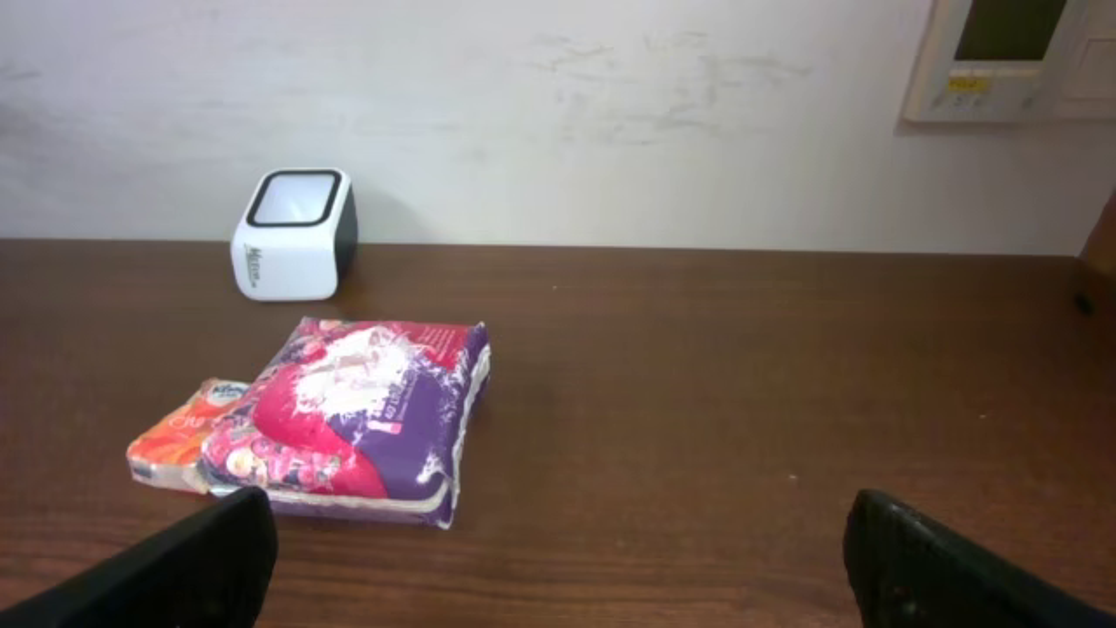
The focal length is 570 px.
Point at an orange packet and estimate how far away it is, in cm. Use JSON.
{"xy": [164, 452], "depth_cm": 31.0}
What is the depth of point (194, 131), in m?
0.575
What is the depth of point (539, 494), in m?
0.318
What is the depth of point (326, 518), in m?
0.303
